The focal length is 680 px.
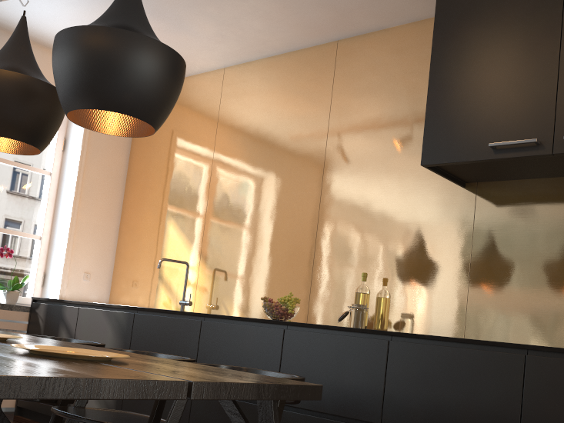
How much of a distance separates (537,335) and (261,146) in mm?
2355

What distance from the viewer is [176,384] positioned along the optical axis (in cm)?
162

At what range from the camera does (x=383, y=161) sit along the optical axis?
415cm

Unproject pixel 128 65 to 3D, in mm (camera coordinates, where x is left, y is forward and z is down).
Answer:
(444, 2016, -421)

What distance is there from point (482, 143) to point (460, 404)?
4.01 feet

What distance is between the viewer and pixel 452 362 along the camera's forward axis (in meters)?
2.83

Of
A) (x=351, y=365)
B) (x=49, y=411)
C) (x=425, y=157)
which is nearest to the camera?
(x=351, y=365)

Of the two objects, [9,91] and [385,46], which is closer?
[9,91]

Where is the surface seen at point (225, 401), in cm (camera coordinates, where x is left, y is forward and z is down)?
(18, 218, 62)

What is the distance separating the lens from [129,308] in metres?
4.33

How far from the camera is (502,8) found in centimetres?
331

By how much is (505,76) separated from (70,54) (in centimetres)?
205

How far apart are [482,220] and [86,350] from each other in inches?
89.2

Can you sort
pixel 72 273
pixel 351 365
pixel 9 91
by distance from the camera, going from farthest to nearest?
pixel 72 273 → pixel 351 365 → pixel 9 91

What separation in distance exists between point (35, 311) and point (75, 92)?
344 centimetres

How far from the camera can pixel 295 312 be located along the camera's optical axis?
3.78 metres

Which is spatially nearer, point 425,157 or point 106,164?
point 425,157

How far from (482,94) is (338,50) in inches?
59.5

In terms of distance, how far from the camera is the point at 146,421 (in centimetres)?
280

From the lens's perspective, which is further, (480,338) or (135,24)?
(480,338)

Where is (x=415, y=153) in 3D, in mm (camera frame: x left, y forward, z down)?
(-780, 4016, -338)

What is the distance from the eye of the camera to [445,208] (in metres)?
3.81

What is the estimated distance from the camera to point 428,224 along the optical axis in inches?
152
